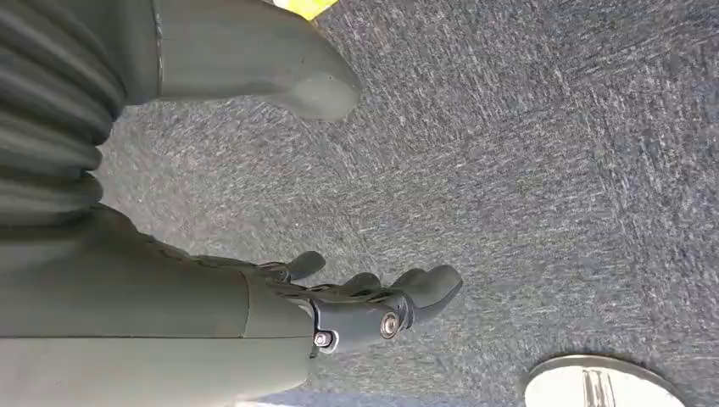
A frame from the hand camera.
Question: Checking: how far is the surface at (595, 182) from my camera right now? No need to be exact.
Answer: About 21 inches

Question: What depth would a depth sensor at the camera report for the surface at (671, 91)? No need to be exact.
Answer: About 17 inches

Question: Distance from camera to the surface at (362, 162): does it exceed 12 inches? (yes/no)
Answer: Yes

Question: What's the depth of the surface at (561, 131) in this frame? No need to be exact.
Answer: About 20 inches

Question: what is distance of the surface at (567, 36) to the camera
No need to be exact.
Answer: About 18 inches

